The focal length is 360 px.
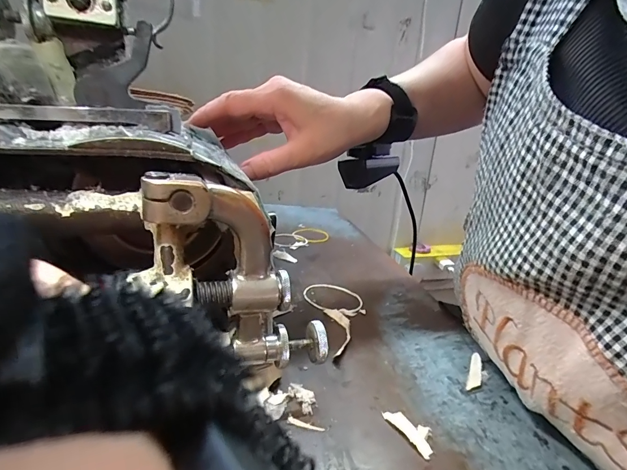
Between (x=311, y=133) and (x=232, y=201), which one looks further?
(x=311, y=133)

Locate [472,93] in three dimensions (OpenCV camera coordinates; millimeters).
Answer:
(159, -141, 360)

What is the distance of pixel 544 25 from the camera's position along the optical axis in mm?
182

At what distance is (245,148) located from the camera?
35.2 cm

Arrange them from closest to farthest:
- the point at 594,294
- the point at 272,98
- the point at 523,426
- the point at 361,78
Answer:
the point at 594,294
the point at 523,426
the point at 272,98
the point at 361,78

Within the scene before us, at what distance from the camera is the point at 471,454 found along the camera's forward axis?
0.188m

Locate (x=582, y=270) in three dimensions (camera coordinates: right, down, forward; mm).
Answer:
(100, 13, 134)

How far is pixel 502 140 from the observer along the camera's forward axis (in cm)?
18.6

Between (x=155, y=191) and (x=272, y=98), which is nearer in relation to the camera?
(x=155, y=191)

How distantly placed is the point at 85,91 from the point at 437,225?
0.936 metres

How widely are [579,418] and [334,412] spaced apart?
0.389ft

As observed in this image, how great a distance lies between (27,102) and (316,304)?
24.5 centimetres

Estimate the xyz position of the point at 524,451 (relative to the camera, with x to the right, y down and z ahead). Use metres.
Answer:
(0.113, 0.116, 0.193)

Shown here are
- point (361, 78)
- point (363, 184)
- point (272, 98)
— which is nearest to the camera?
point (272, 98)

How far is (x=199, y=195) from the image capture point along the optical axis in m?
0.157

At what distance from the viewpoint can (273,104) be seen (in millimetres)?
277

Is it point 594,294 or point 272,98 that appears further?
point 272,98

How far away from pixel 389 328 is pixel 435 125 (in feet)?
0.702

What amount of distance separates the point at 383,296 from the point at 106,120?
0.273 metres

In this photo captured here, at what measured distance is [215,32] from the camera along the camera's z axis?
26.28 inches

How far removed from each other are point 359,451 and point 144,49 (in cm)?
25.1

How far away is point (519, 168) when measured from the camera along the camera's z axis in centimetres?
16.5

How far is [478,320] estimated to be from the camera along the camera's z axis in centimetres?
22.2
